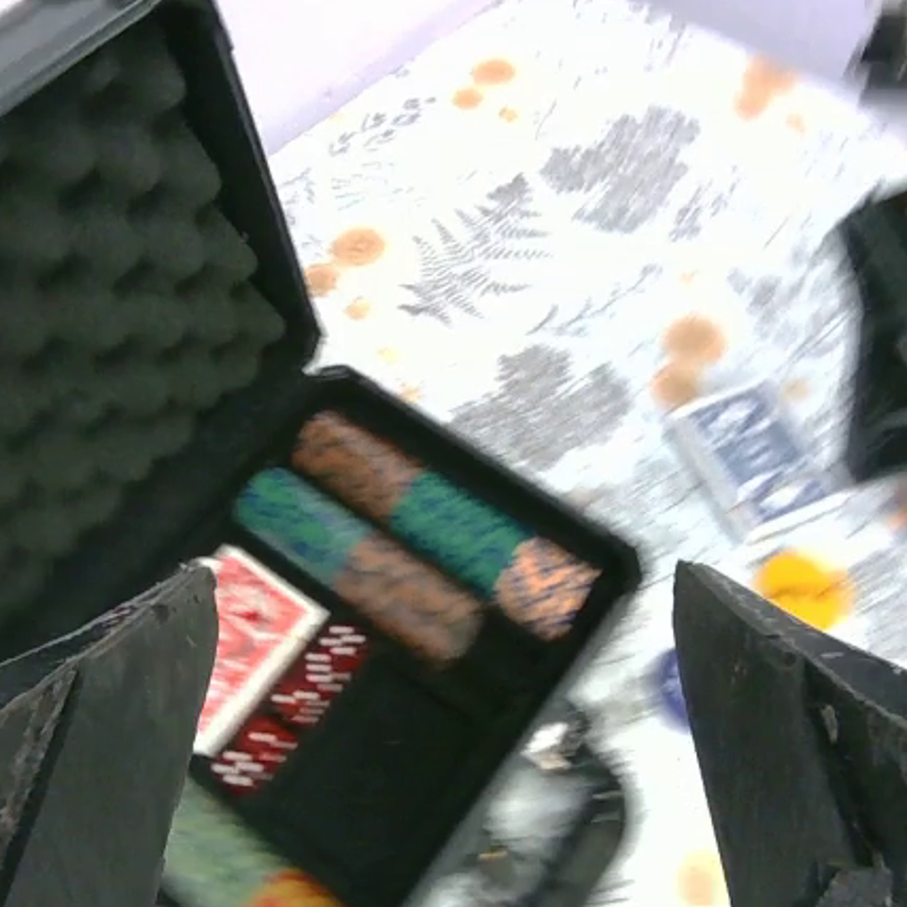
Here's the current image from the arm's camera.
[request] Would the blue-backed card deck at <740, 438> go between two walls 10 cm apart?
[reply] yes
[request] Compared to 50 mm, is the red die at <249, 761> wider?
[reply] no
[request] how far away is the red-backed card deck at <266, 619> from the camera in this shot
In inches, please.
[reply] Somewhere near 17 in.
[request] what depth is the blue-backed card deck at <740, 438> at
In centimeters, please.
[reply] 48 cm.
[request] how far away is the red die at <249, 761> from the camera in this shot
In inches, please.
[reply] It's about 16 in away.
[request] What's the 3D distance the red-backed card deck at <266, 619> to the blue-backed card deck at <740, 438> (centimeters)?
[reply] I'd say 28 cm.
